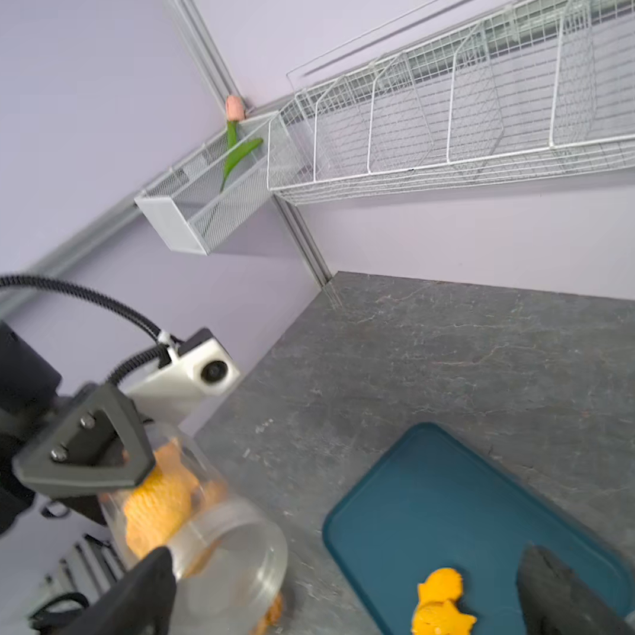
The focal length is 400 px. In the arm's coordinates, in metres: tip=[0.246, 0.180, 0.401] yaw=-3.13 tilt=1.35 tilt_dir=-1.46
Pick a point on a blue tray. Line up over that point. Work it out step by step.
Blue tray: pixel (431, 512)
Spot straight below the gripper: below the image
Gap right in the image ≈ -0.058 m
Gap up in the image ≈ 0.220 m
Image right, in the arm's axes = (cos(yaw), sin(yaw)) = (cos(-3.13), sin(-3.13)) = (-1.000, -0.012)
Image up, in the arm's axes = (-sin(yaw), cos(yaw)) = (0.012, -1.000)
Move = gap right × image right + gap up × image up = -0.058 × (-1.000, -0.012) + 0.220 × (0.012, -1.000) = (0.061, -0.219) m
Goal = tip + move = (0.246, 0.180) + (0.061, -0.219) = (0.307, -0.039) m
Length of the move = √(0.061² + (-0.219)²) = 0.227 m
Lined up before the move (within 0.02 m)? 0.227 ≥ 0.02, so no
